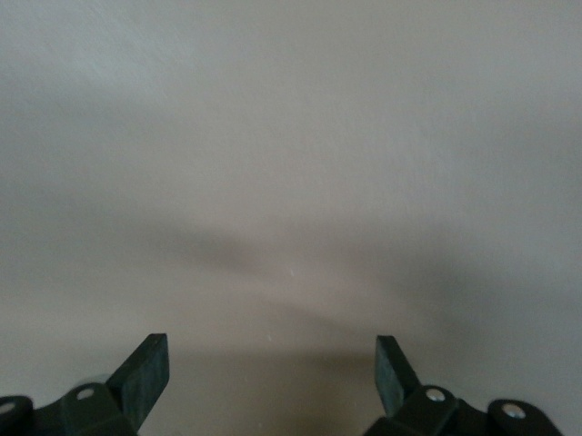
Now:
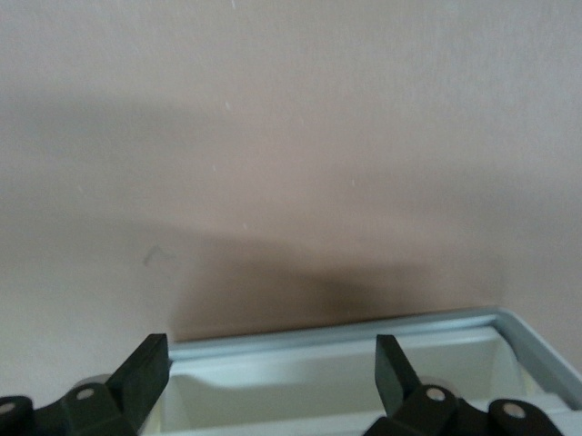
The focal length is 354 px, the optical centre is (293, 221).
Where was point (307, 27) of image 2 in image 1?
[342, 299]
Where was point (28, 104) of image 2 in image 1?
[101, 315]
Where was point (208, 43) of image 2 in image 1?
[264, 297]
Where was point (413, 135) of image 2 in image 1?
hidden
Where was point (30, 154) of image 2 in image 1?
[88, 351]
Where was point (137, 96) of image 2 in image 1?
[196, 324]
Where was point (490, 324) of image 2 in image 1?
out of view
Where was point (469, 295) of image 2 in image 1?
out of view
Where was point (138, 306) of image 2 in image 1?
out of view
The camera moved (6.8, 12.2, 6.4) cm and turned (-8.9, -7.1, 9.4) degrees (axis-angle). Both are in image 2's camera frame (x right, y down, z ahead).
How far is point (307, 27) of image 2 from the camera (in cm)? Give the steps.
Match in image 1: (342, 299)
Lens distortion: small
Without the rotation = (342, 299) rotated by (8.9, 7.1, -9.4) degrees = (394, 232)
Disparity in y = 232 - 27 = 205 px
Pixels from centre = 232 - 221 = 11 px
Depth = (focal length * move down - pixels from centre * move ahead) / disparity = (354 * 12.2 - 11 * 6.4) / 205 = (4318.8 - 70.4) / 205 = 4248.4 / 205 = 20.7 cm
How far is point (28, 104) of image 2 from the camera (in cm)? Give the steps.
Match in image 1: (101, 315)
Lens distortion: small
Without the rotation = (101, 315) rotated by (8.9, 7.1, -9.4) degrees = (171, 279)
Disparity in y = 279 - 104 = 175 px
Pixels from centre = 279 - 221 = 58 px
Depth = (focal length * move down - pixels from centre * move ahead) / disparity = (354 * 12.2 - 58 * 6.4) / 175 = (4318.8 - 371.2) / 175 = 3947.6 / 175 = 22.6 cm
